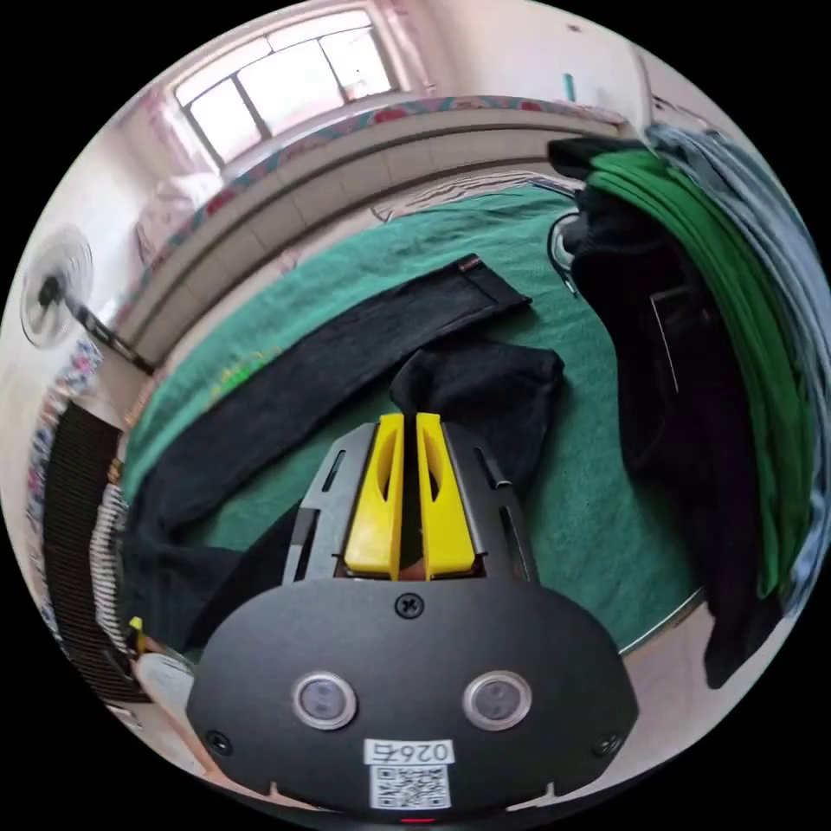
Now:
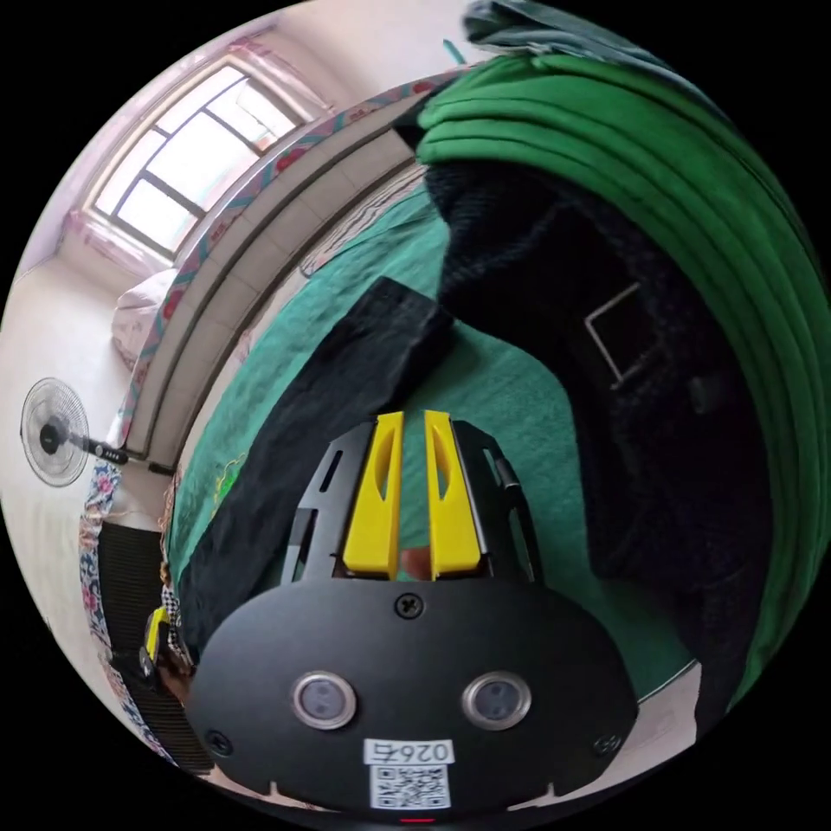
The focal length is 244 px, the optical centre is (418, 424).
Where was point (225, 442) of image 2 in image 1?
[249, 336]
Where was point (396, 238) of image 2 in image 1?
[487, 219]
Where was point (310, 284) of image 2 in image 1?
[390, 224]
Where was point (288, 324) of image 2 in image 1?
[362, 247]
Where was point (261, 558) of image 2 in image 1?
[271, 448]
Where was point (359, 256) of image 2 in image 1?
[449, 219]
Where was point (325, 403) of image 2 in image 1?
[404, 314]
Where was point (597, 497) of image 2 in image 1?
[629, 422]
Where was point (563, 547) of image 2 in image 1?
[601, 458]
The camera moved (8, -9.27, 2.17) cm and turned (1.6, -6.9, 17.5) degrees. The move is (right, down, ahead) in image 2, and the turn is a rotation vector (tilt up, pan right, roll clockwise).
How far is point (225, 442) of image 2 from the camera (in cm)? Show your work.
Same point in image 1: (249, 336)
Lens distortion: too large to triangulate
Depth: about 39.7 cm
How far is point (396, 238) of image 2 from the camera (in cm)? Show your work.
Same point in image 1: (487, 219)
Lens distortion: too large to triangulate
Depth: about 30.5 cm
